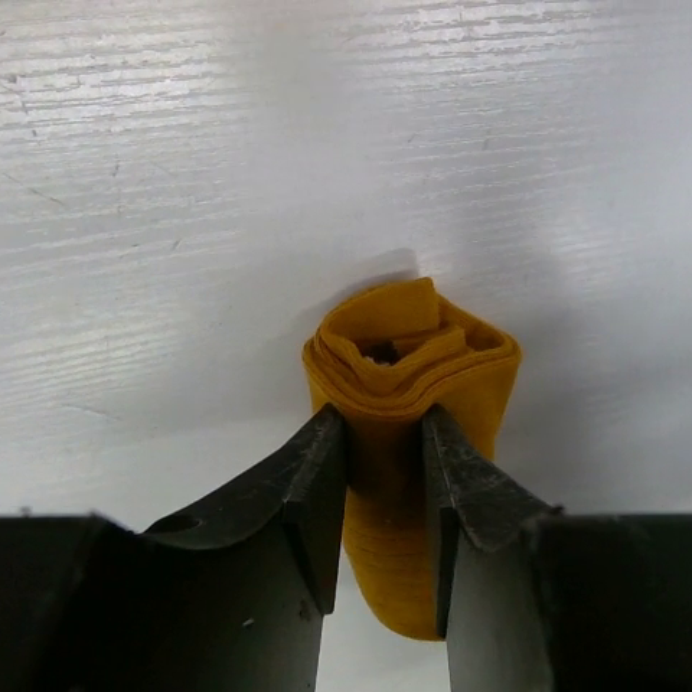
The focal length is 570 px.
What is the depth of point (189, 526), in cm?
7.2
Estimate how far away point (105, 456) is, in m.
0.170
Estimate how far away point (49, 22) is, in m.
0.124
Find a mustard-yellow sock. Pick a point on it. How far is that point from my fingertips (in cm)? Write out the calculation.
Where the fingertips would meet: at (384, 415), depth ~ 14.9 cm
Mustard-yellow sock: at (394, 352), depth ~ 15.7 cm
Ahead = object depth - fingertip depth = 15.7 - 14.9 = 0.8 cm
Right of the fingertips ~ 0.2 cm
Down from the fingertips ~ -1.7 cm
Distance = sqrt(ahead**2 + right**2 + down**2) = sqrt(0.8**2 + 0.2**2 + (-1.7)**2) = 1.9 cm
